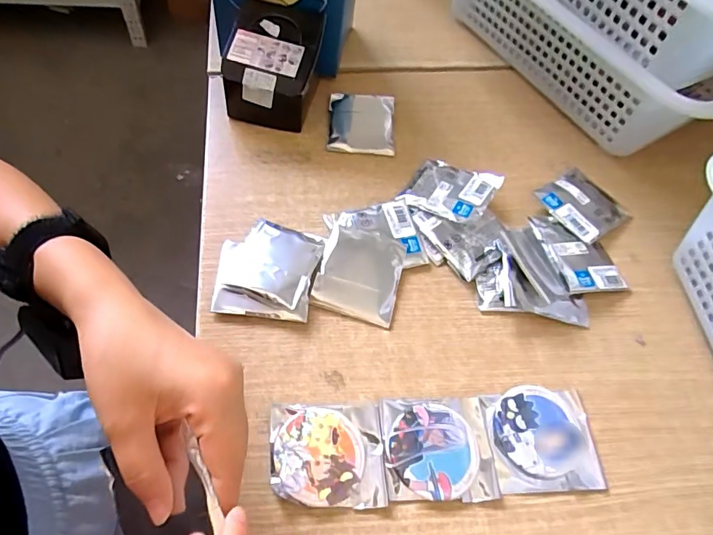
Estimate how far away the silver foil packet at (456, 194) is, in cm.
43.1
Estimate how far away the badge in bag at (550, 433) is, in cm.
33.9
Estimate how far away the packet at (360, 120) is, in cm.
48.0
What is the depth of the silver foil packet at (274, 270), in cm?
39.3
